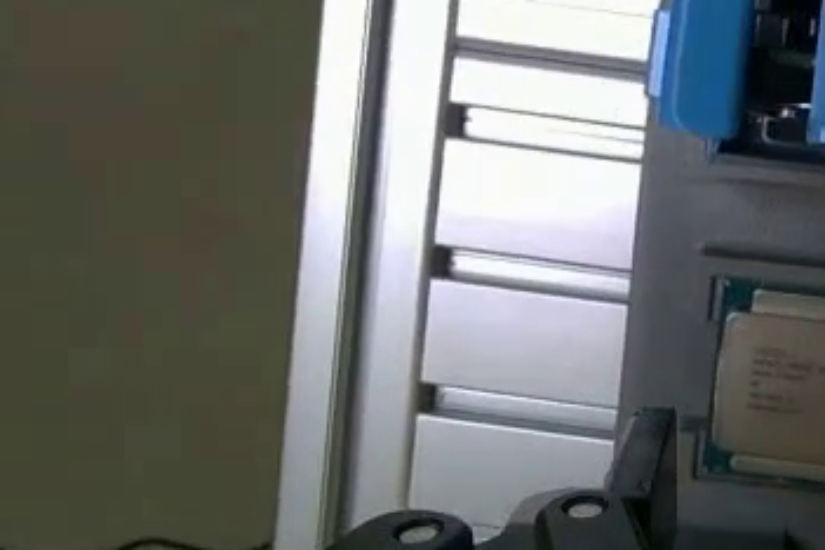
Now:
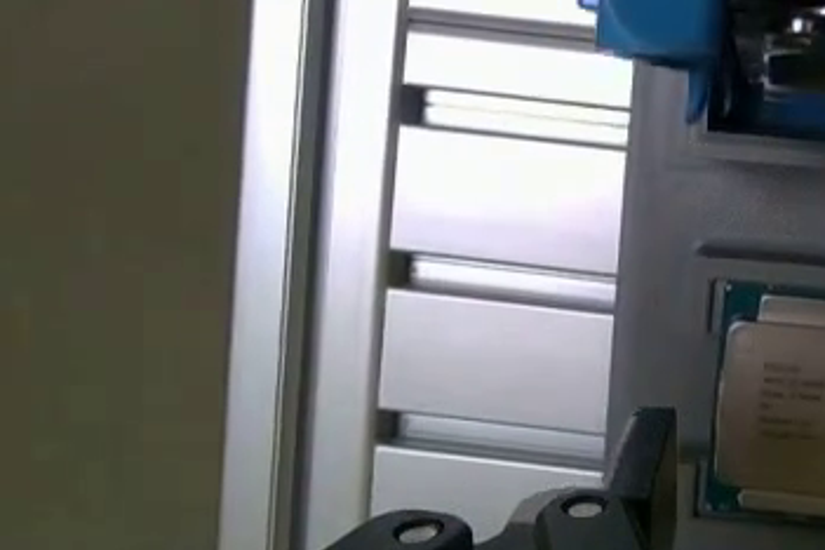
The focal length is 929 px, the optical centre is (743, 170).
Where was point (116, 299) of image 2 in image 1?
[122, 287]
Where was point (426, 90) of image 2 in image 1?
[468, 108]
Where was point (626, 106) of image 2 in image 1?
[642, 126]
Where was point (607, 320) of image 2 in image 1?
[622, 310]
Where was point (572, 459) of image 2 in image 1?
[587, 429]
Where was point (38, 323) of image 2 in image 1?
[46, 308]
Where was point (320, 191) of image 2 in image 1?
[375, 194]
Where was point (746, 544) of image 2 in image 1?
[737, 503]
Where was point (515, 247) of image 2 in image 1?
[543, 245]
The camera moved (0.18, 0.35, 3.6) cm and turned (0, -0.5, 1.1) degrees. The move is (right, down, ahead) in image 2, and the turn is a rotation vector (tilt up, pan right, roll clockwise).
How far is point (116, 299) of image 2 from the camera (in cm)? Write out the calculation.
Match in image 1: (122, 287)
Lens distortion: too large to triangulate
Depth ≈ 109.6 cm
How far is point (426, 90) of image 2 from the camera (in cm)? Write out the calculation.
Match in image 1: (468, 108)
Lens distortion: small
With the camera's turn undone = (468, 108) rotated by (0, 0.5, -1.1) degrees = (476, 113)
Parallax in x = 476 - 426 = 50 px
Pixels from centre = 476 - 743 = -267 px
Depth = (focal length × move right - pixels from centre × move ahead) / parallax = (929 × 0.18 - (-267) × 3.6) / 50 = (167.22 - (-961.2)) / 50 = 1128.42 / 50 = 22.6 cm
